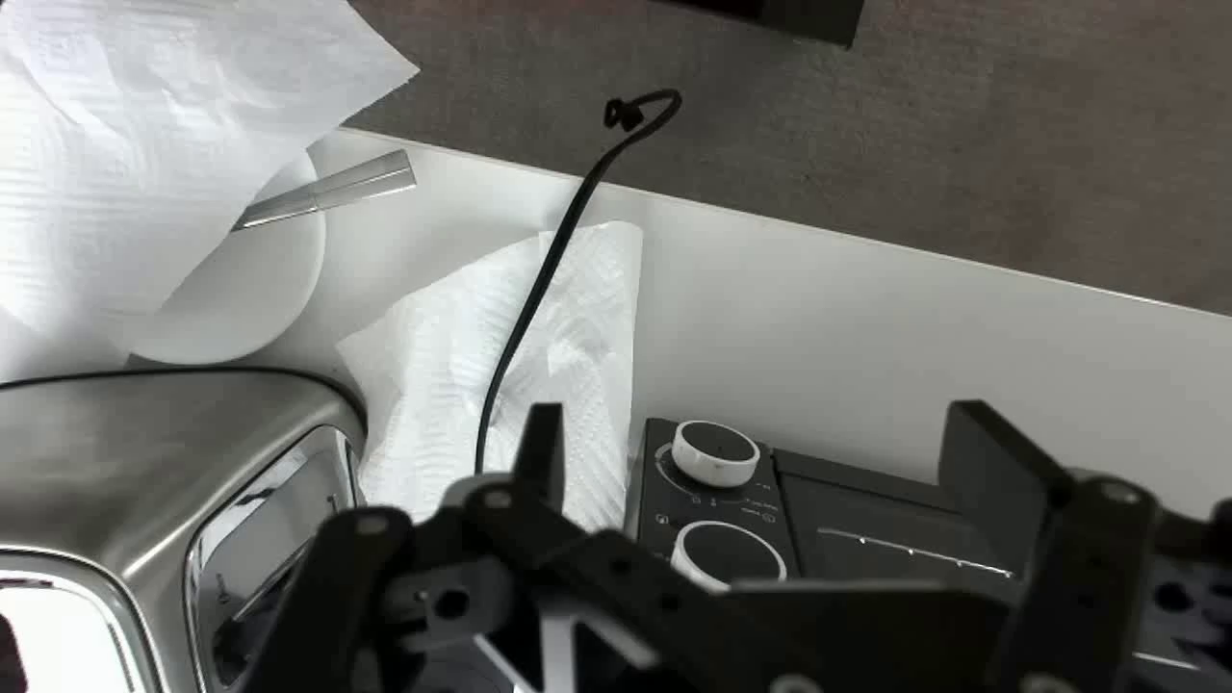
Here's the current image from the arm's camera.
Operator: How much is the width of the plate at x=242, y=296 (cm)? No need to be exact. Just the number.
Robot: 6
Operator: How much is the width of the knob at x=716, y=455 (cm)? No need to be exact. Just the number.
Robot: 4
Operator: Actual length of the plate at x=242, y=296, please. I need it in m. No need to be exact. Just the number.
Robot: 0.12
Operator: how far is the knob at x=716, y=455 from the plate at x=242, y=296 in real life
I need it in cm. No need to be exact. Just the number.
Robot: 28
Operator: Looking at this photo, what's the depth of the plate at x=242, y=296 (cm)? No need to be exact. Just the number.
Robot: 40
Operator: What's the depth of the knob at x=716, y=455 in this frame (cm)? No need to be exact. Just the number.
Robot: 33
